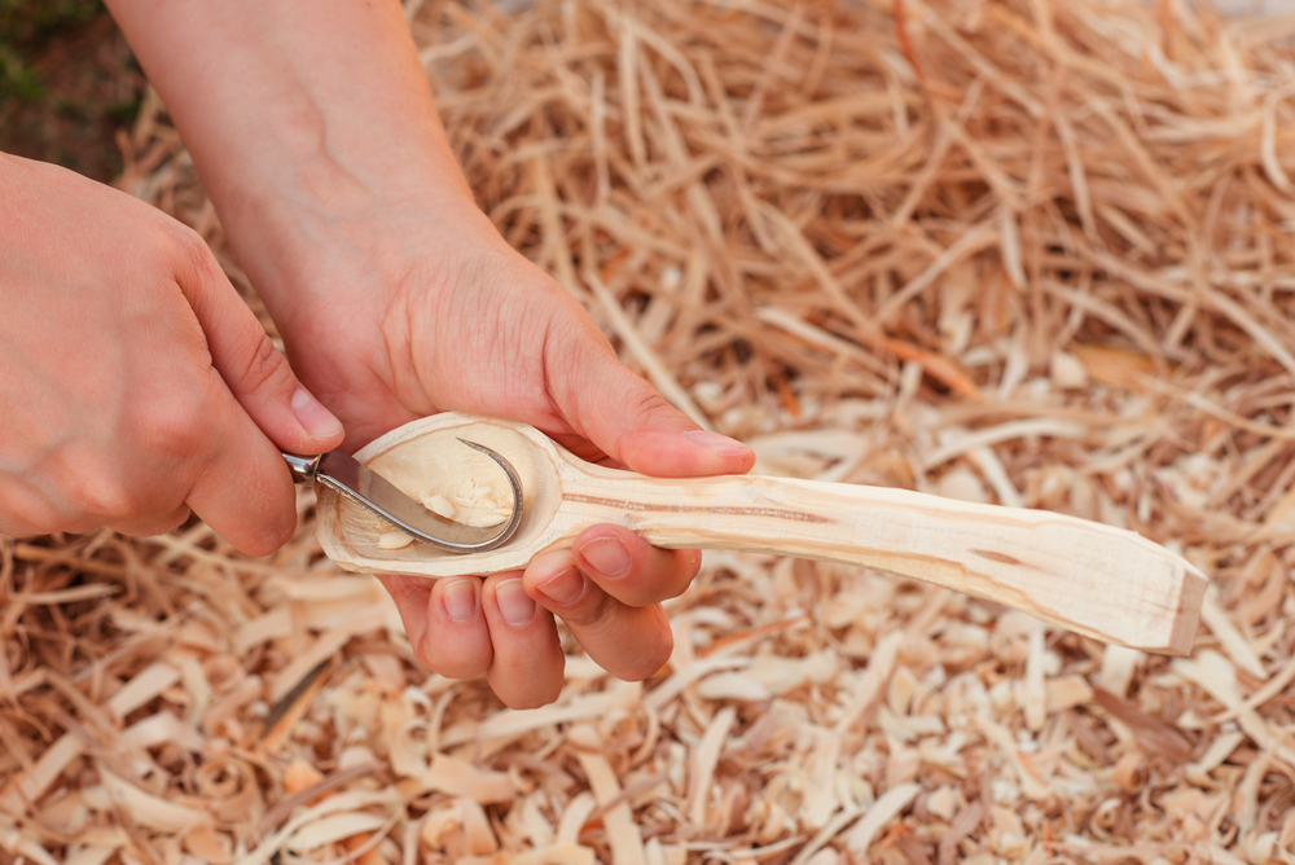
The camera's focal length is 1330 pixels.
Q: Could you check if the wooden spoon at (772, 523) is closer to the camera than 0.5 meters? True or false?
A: True
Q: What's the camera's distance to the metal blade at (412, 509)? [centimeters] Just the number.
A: 39
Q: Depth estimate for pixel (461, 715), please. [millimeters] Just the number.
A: 482
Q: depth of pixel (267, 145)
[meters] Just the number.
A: 0.44
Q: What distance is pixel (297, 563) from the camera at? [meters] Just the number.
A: 0.52
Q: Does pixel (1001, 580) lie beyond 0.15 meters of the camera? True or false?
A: True
